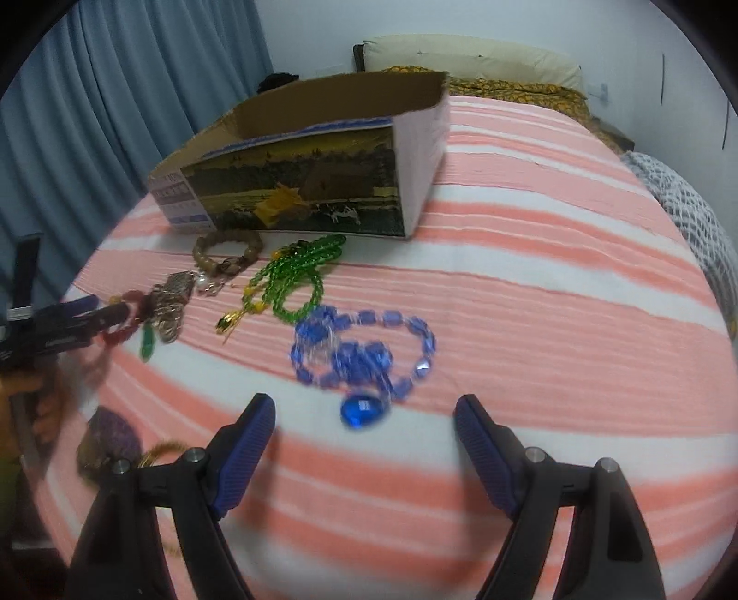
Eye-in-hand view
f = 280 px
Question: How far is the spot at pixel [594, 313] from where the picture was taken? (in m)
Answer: 0.127 m

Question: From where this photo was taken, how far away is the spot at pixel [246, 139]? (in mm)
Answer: 333 mm

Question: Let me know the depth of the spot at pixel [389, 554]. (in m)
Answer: 0.085 m

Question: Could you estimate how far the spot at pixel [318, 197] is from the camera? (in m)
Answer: 0.178 m

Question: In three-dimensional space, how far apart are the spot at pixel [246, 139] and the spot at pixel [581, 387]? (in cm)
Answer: 47.0 cm

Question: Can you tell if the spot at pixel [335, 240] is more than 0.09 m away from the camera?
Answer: yes

